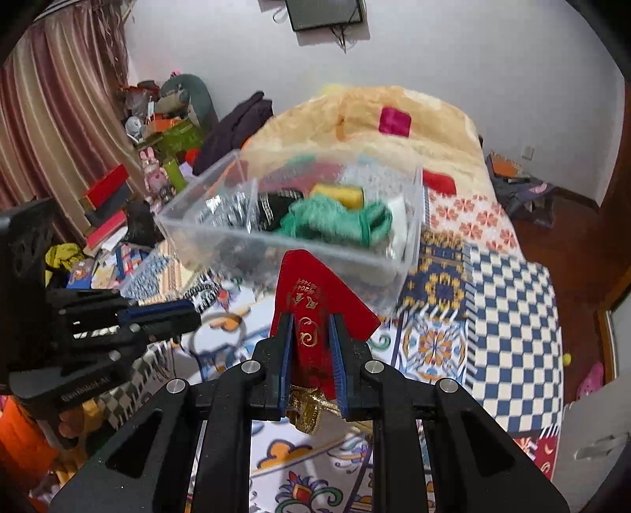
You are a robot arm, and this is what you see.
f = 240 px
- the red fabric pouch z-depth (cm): 12
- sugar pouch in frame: N
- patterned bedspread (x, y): (x=508, y=299)
